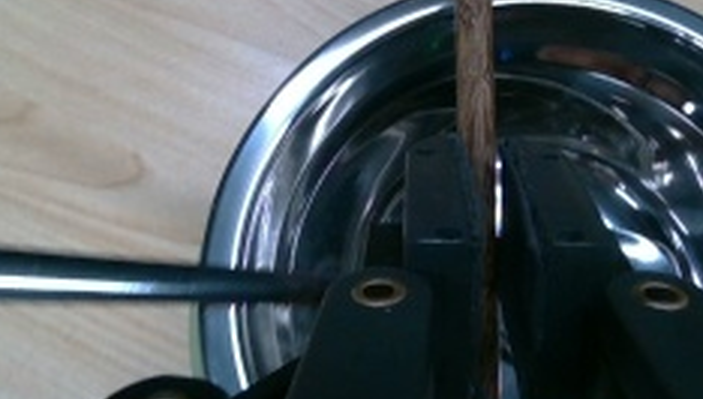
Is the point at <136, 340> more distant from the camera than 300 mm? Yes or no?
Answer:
No.
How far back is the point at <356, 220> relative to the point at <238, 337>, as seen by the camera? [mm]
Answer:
Close to 27 mm.
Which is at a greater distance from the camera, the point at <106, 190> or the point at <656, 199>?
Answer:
The point at <106, 190>, I'd say.
